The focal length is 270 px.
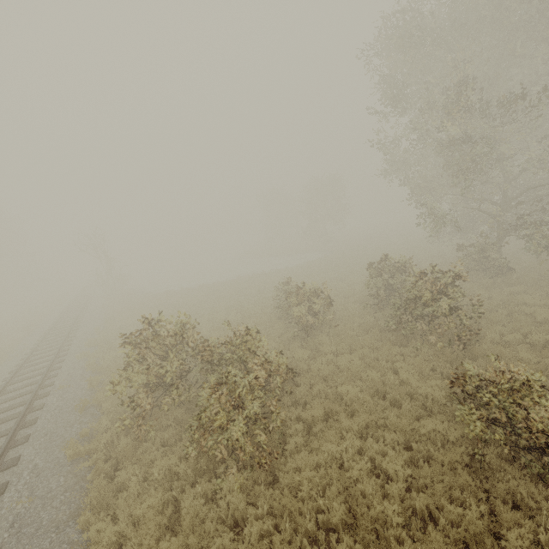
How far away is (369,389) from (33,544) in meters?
8.50

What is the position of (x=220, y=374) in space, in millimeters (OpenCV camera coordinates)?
(-1600, 2935, 8062)

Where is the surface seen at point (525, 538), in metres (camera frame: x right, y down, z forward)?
(3.95, 4.15, 4.32)

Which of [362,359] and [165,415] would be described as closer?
[165,415]

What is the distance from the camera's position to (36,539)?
18.1 feet

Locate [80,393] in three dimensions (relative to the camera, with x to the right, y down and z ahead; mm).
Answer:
(-7874, 4815, 11125)

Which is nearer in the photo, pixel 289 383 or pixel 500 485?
pixel 500 485

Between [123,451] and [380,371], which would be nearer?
[123,451]

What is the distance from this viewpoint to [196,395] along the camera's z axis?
7.69 meters

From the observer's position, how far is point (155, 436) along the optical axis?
820cm

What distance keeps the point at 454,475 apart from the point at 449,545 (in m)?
1.53

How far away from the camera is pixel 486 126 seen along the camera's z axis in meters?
13.1

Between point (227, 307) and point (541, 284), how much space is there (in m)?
18.3

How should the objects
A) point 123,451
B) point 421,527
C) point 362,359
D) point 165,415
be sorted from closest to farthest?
point 421,527
point 123,451
point 165,415
point 362,359

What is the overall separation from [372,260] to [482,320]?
53.3 ft

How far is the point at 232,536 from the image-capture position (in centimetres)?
504

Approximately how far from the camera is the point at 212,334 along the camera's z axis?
1493 centimetres

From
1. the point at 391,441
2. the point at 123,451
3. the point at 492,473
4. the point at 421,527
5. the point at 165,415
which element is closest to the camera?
the point at 421,527

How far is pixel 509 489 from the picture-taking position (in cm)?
498

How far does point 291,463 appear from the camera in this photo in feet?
21.2

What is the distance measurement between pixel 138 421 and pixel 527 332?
1291cm
